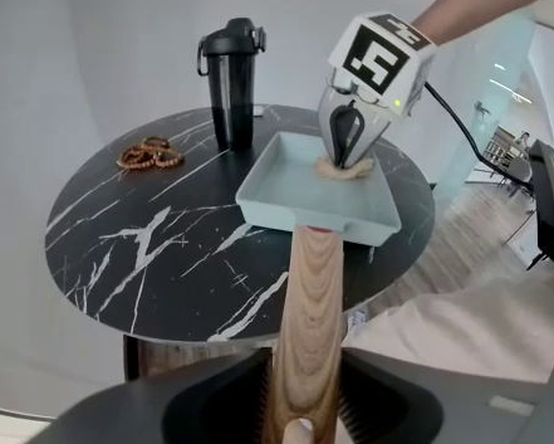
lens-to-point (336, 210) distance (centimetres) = 22
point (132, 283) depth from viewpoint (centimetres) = 15
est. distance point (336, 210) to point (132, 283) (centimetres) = 23
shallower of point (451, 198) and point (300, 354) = point (300, 354)
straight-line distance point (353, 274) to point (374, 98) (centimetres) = 19
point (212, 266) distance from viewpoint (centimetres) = 17
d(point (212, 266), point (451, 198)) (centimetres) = 242
